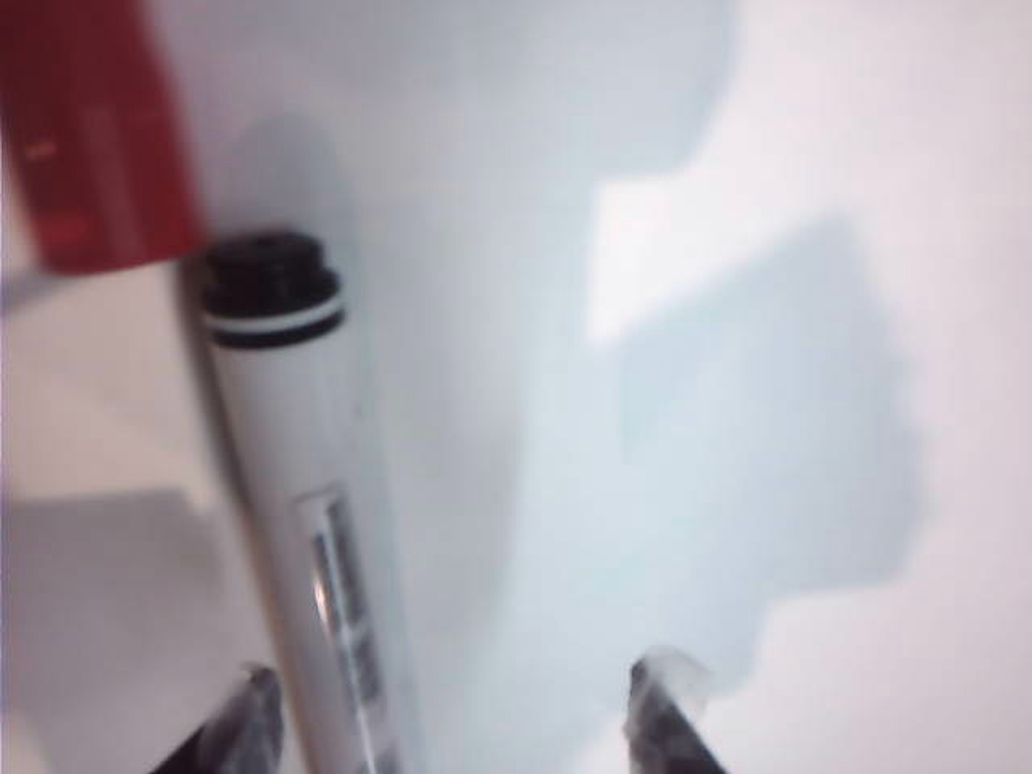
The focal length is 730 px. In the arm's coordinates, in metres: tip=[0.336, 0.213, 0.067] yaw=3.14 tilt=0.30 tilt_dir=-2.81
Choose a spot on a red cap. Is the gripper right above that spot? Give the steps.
Red cap: pixel (95, 145)
Where the gripper would land: (426, 540)
Error right in the image ≈ -0.031 m
Error up in the image ≈ 0.065 m
Image right, in the arm's axes = (cos(yaw), sin(yaw)) = (cos(3.14), sin(3.14)) = (-1.000, 0.002)
Image up, in the arm's axes = (-sin(yaw), cos(yaw)) = (-0.002, -1.000)
Move = error right × image right + error up × image up = -0.031 × (-1.000, 0.002) + 0.065 × (-0.002, -1.000) = (0.031, -0.065) m
Goal = tip + move = (0.336, 0.213) + (0.031, -0.065) = (0.367, 0.148) m
Distance to move = √(0.031² + (-0.065)²) = 0.072 m
Lined up (within 0.02 m)? 0.072 ≥ 0.02, so no
